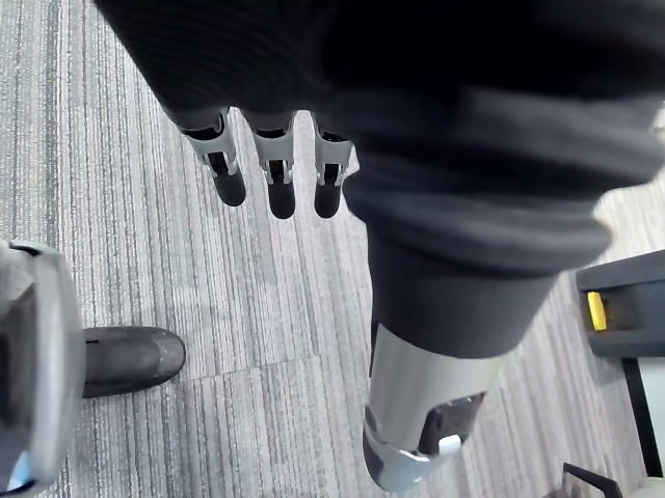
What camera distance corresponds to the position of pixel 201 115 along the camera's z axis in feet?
0.259

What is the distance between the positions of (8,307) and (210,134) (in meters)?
0.133

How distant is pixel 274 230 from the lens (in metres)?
0.458

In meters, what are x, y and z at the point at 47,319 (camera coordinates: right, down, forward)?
(-0.141, 0.029, 0.151)

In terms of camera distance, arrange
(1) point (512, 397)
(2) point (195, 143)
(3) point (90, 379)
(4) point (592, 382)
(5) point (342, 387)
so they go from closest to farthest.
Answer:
1. (2) point (195, 143)
2. (3) point (90, 379)
3. (5) point (342, 387)
4. (1) point (512, 397)
5. (4) point (592, 382)

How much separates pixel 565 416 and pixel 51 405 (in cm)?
100.6

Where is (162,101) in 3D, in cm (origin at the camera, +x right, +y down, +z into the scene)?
(-4.2, -3.7, 7.4)

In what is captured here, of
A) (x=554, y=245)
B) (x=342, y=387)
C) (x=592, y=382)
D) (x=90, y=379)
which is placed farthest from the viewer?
(x=592, y=382)

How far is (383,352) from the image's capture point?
0.079 meters

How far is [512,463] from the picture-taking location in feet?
2.086

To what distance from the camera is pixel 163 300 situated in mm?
366

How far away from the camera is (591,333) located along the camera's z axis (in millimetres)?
1014

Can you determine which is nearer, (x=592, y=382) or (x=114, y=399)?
(x=114, y=399)

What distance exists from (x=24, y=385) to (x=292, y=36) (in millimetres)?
191

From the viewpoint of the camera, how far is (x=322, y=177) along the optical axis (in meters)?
0.137

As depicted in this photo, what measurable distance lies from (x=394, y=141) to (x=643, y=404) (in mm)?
1662

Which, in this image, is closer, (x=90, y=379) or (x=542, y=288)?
(x=542, y=288)

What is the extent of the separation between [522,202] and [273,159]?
107mm

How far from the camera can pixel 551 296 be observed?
0.881m

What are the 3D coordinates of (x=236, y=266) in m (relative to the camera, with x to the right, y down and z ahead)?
(-0.139, 0.009, 0.419)

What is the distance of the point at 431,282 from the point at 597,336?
4.313 ft

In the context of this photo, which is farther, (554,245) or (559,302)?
(559,302)

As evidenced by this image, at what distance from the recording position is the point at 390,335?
0.075 meters
